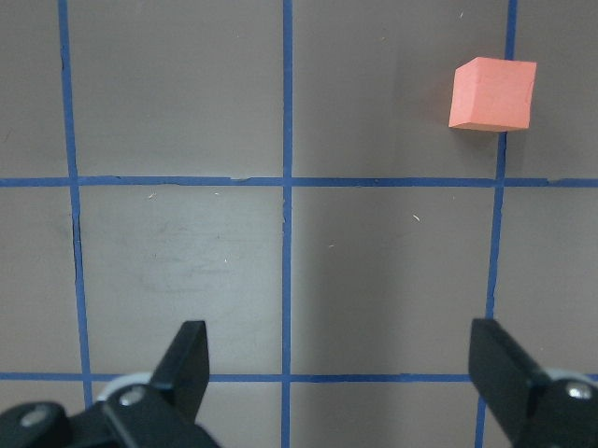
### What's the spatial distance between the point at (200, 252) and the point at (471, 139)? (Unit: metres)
0.334

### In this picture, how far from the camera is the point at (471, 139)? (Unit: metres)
0.490

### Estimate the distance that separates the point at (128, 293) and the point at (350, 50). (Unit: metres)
0.376

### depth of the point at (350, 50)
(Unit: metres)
0.475

